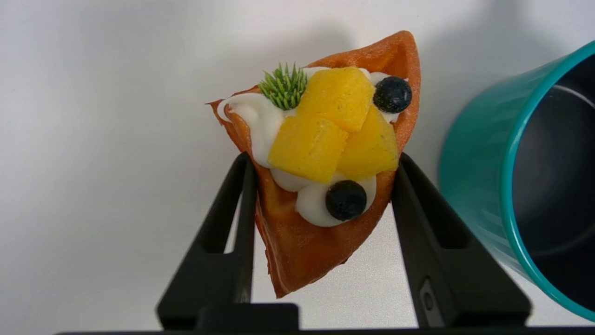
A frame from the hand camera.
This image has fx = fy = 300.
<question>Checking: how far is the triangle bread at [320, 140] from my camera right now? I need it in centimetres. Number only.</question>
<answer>9.8</answer>
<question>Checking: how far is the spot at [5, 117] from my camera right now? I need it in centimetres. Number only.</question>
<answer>17.4</answer>
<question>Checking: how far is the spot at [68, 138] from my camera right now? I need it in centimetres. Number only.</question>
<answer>17.5</answer>
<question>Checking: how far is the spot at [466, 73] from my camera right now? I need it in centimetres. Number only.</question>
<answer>17.3</answer>
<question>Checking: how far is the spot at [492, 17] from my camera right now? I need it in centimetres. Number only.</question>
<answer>17.1</answer>
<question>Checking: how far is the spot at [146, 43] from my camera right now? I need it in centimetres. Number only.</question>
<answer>17.2</answer>
